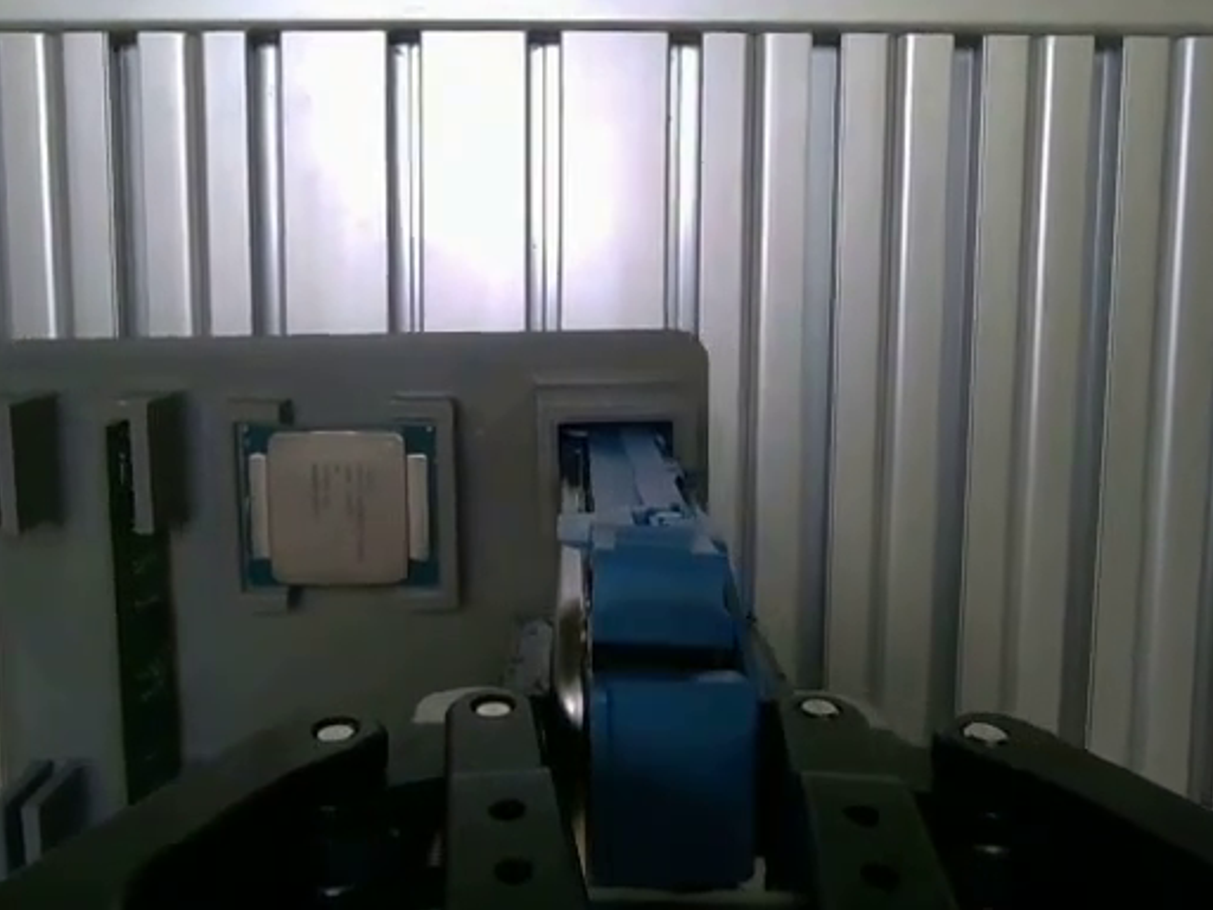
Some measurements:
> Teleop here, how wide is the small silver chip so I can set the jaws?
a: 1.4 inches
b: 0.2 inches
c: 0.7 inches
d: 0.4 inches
a: 1.4 inches
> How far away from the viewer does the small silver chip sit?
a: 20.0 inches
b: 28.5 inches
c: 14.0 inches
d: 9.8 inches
d: 9.8 inches
